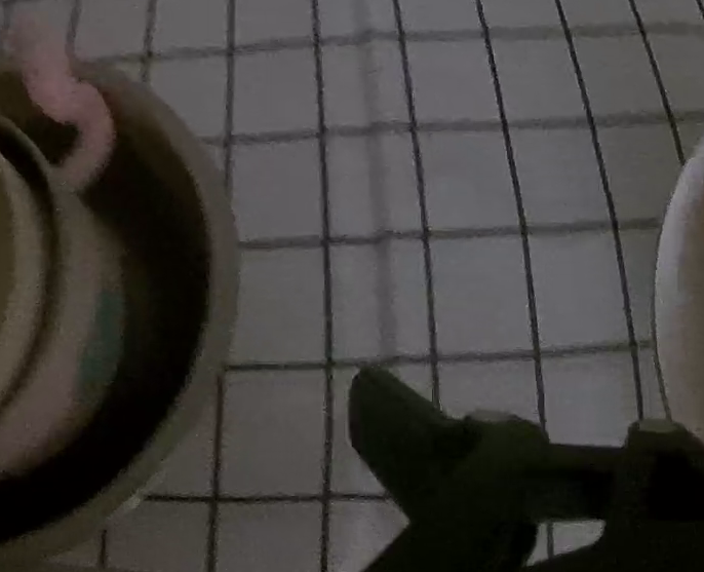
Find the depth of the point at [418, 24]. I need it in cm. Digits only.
33.3
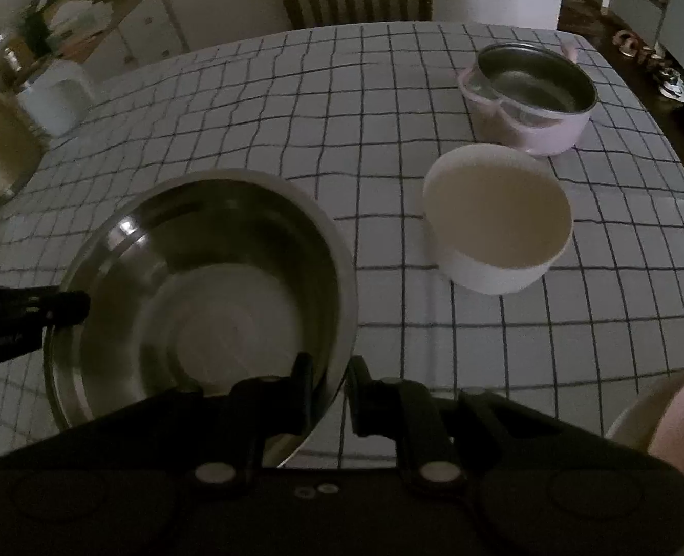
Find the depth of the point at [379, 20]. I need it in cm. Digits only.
102.6
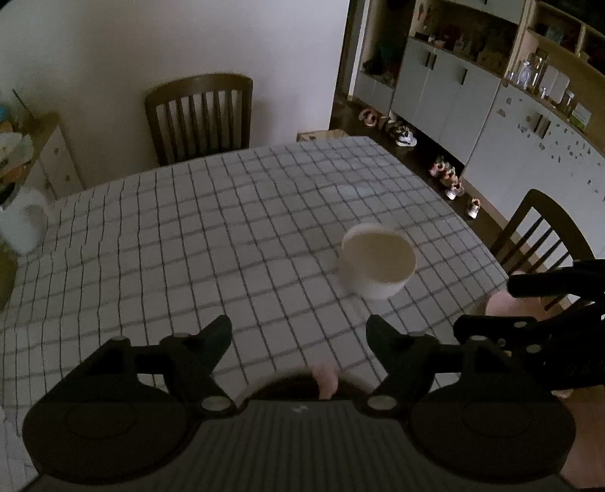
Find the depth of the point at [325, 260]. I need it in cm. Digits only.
45.2
